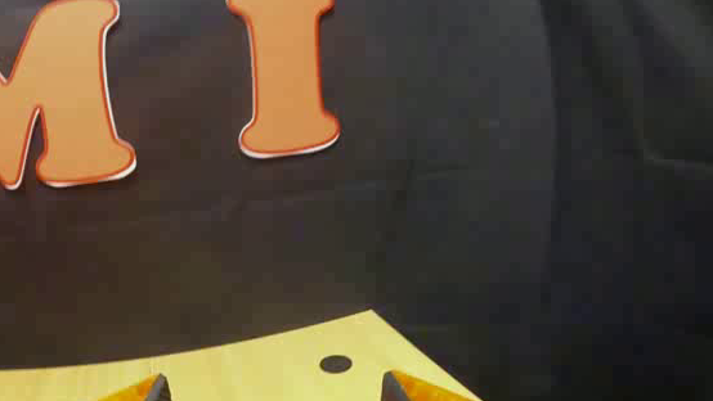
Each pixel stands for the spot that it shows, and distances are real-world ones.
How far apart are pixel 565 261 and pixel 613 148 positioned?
20.9 centimetres

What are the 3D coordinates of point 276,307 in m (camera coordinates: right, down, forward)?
(-0.133, 0.210, 0.676)

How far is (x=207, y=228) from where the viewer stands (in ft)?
1.913

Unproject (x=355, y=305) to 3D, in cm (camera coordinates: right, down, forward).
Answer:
(0.4, 21.9, 74.3)

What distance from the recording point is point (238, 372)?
1.865ft

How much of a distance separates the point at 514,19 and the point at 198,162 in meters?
0.553

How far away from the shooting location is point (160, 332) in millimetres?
601

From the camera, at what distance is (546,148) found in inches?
23.25

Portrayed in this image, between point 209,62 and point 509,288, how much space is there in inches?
24.65

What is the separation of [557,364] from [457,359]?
8.42 inches

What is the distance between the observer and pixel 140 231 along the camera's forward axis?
54.1 cm

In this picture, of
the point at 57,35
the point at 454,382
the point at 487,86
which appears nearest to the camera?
the point at 57,35

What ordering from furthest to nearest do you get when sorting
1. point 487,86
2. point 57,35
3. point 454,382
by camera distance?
1. point 487,86
2. point 454,382
3. point 57,35

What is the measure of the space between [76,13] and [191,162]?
0.990 ft

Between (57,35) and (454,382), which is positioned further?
(454,382)

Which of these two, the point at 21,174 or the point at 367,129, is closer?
the point at 21,174

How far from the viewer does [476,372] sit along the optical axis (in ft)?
2.391

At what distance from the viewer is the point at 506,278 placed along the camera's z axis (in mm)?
672

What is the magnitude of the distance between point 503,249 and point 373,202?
0.242 meters

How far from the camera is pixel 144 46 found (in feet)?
1.541

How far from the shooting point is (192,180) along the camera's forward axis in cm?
55.3

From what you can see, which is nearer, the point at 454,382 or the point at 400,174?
the point at 454,382

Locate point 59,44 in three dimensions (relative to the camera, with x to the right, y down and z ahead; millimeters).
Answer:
(-387, -248, 414)
